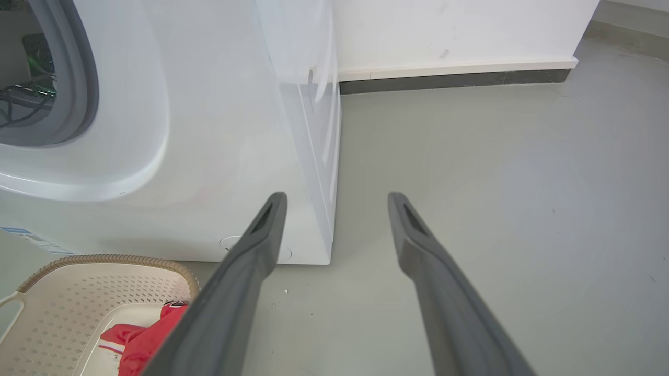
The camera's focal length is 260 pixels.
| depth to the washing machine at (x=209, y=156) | 9.7 in |
